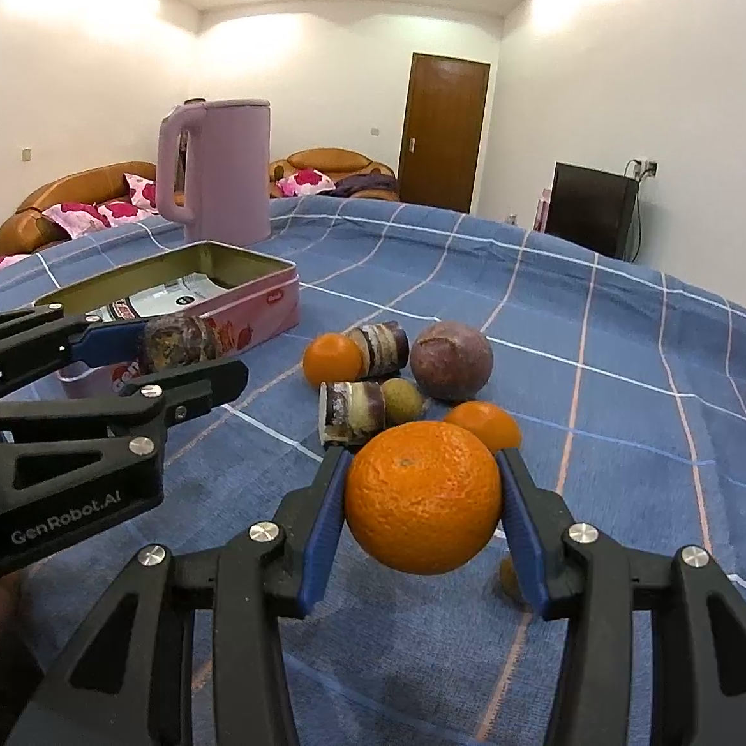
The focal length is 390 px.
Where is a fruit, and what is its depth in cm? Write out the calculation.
Location: (452, 355)
Opposite edges: (410, 360), (492, 360)
Size in the image = 492 − 410 = 82 px
Real size ≈ 4.9 cm
Depth = focal length × real size ÷ size in the image = 390 × 4.9 ÷ 82 = 23.3 cm
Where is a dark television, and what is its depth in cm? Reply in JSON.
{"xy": [591, 203], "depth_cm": 165.5}
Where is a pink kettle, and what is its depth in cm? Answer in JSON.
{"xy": [225, 205], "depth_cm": 46.9}
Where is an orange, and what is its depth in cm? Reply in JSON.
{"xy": [424, 485], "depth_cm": 9.4}
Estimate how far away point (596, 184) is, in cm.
158.5
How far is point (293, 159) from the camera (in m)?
3.518
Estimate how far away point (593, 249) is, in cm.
166.0
